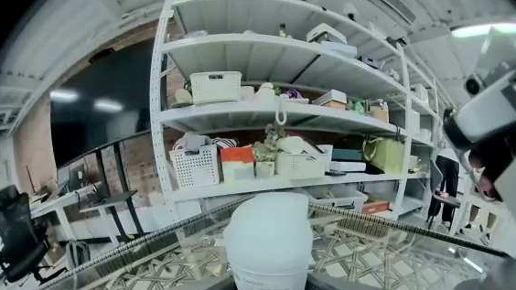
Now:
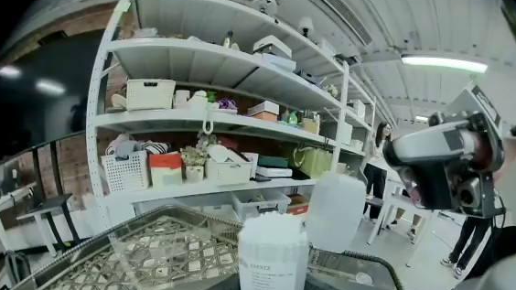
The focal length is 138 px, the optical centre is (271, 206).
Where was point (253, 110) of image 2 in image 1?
[321, 100]
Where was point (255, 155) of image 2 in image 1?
[330, 147]
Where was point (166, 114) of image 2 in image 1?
[235, 107]
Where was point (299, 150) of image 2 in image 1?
[369, 142]
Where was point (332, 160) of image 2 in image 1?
[404, 152]
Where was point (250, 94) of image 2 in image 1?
[310, 88]
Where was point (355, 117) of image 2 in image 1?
[420, 103]
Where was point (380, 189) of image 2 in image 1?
[453, 186]
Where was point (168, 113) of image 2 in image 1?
[237, 106]
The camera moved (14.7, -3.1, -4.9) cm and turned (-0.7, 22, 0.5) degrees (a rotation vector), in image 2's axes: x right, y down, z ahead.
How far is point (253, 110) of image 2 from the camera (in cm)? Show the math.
In image 1: (321, 100)
Lens distortion: too large to triangulate
Estimated depth ~ 97.7 cm
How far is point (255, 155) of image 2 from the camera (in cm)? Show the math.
In image 1: (330, 147)
Lens distortion: too large to triangulate
Estimated depth ~ 89.8 cm
